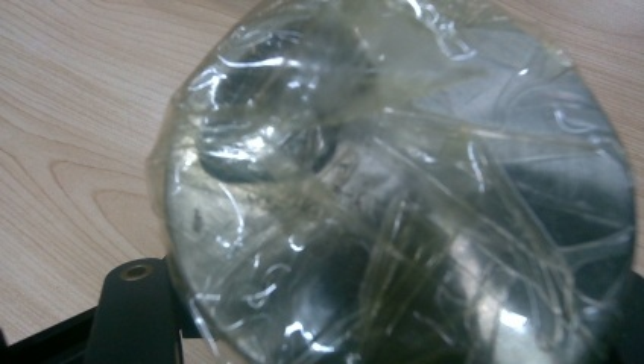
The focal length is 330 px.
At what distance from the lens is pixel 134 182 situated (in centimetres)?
15.9

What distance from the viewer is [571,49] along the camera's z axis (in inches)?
7.41

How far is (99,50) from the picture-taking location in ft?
0.625

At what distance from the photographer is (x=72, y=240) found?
0.149 metres

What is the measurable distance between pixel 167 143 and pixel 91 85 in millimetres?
64

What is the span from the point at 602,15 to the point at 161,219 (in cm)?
27.0

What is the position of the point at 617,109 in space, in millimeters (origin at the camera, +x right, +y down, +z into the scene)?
(156, -38, 173)

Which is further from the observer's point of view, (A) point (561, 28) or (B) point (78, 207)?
(A) point (561, 28)

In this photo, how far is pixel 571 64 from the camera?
184mm

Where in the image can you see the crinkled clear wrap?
(394,188)

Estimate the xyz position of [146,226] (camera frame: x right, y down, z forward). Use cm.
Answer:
(-7.9, 2.0, 14.9)

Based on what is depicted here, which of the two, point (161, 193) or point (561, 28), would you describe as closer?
point (161, 193)

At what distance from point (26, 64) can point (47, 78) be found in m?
0.018

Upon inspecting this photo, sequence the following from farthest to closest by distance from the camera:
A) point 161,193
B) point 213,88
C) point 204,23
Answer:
point 204,23
point 213,88
point 161,193

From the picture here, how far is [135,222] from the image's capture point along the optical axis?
15.2 centimetres

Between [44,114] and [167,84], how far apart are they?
0.066m

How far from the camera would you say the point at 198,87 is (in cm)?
17.7

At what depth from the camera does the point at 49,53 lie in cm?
19.0
